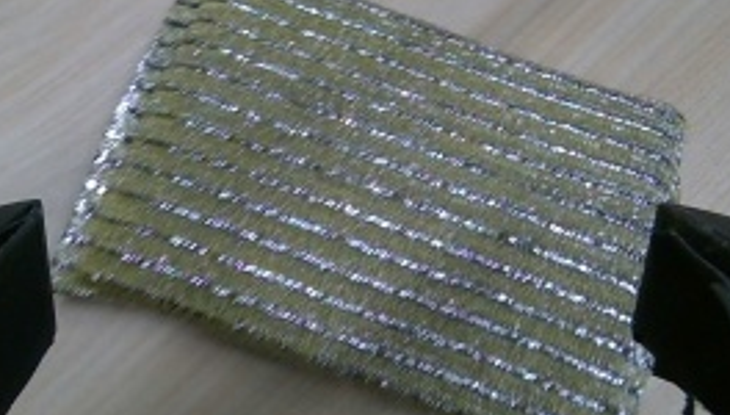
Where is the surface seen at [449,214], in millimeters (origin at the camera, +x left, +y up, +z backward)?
(-20, -2, -148)

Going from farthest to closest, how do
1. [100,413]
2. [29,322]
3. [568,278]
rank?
[568,278], [100,413], [29,322]

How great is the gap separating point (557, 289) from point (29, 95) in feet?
0.45

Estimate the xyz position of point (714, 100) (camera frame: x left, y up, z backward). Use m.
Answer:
(-0.092, 0.029, -0.171)

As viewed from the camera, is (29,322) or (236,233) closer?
(29,322)

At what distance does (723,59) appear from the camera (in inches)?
6.86

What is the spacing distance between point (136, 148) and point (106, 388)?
5.6 cm

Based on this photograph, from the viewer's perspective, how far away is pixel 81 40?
14.5 cm

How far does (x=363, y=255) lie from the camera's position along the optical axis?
0.14 meters

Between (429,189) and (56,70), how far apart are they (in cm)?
9.8

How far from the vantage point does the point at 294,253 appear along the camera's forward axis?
0.14m

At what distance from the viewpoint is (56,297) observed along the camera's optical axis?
0.429ft

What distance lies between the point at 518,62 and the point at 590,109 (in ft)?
0.07

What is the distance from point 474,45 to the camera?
0.16 meters

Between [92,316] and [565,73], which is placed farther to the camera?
[565,73]

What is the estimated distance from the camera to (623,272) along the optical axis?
152 millimetres

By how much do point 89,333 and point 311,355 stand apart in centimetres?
5.1

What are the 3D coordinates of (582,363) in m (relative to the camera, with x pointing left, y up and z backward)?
(-0.049, -0.036, -0.145)

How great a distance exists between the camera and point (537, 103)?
0.16m

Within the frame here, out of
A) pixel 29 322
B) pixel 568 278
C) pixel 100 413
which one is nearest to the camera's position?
pixel 29 322

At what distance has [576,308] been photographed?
14.8 centimetres

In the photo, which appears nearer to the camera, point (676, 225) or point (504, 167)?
point (676, 225)

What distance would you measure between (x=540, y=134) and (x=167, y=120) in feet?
0.31
